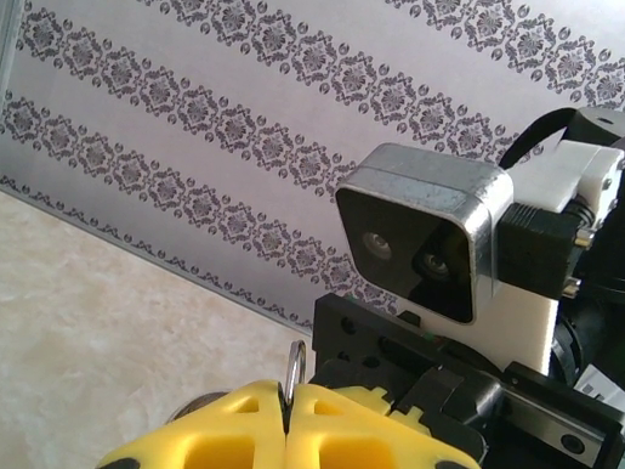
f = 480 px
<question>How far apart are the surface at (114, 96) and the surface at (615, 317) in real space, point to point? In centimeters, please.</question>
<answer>They're about 65.9 cm apart.</answer>
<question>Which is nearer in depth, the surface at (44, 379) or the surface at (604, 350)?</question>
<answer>Pretty sure it's the surface at (604, 350).</answer>
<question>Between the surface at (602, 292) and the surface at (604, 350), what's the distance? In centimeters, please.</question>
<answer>6.6 cm or so.</answer>
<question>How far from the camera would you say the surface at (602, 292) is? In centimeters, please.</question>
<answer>Its depth is about 19.5 cm.</answer>
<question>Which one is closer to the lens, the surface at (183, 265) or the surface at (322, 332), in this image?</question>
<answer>Closer: the surface at (322, 332)</answer>
